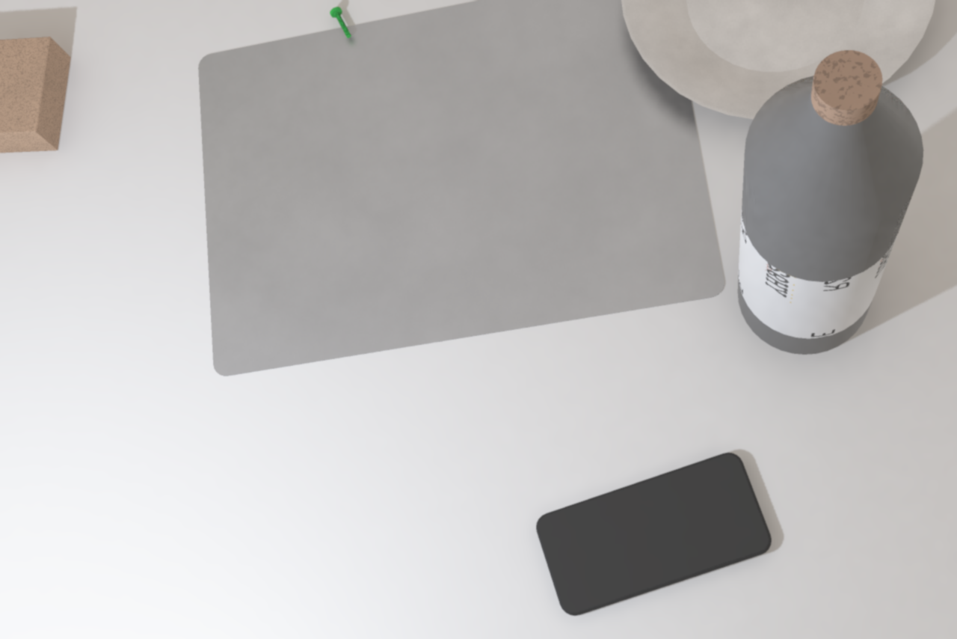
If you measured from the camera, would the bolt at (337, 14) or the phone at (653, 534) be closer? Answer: phone
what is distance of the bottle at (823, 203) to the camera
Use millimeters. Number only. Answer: 621
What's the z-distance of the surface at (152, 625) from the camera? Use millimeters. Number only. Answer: 878
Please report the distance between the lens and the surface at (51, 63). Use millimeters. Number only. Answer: 995
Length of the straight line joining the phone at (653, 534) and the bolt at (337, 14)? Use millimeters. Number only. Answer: 465
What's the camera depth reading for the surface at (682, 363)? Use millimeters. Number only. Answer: 865
